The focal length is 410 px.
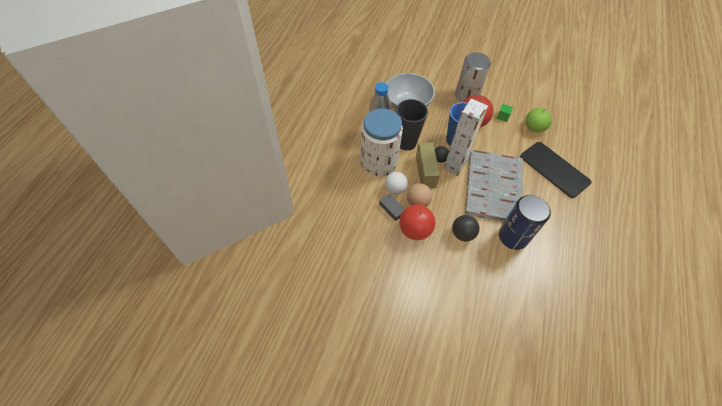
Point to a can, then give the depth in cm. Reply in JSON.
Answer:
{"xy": [472, 75], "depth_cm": 103.0}

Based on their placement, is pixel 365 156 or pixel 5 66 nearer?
pixel 365 156

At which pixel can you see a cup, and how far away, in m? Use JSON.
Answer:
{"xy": [411, 127], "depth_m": 0.939}

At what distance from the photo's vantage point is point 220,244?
2.811 feet

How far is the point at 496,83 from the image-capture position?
1.160 meters

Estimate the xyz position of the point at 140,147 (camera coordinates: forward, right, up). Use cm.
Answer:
(57.2, -30.8, 7.7)

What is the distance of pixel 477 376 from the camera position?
2.454ft

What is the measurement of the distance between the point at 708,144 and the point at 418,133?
757 mm

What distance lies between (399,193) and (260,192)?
0.315m

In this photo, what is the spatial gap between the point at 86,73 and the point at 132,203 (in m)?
0.243

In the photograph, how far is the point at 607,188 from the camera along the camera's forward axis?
975mm

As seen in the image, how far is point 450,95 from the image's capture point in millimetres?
1130

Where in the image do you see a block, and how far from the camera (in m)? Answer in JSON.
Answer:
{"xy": [391, 206], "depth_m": 0.915}

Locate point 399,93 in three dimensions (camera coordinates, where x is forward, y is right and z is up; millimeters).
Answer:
(1117, 106, 298)

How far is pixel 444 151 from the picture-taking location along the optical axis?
0.975 m

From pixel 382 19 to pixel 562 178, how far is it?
0.741m

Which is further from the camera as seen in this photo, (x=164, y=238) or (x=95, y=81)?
(x=164, y=238)

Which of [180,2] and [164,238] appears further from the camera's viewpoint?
[164,238]

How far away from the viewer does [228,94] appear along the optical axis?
1.898 feet

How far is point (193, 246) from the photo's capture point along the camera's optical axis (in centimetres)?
81.4
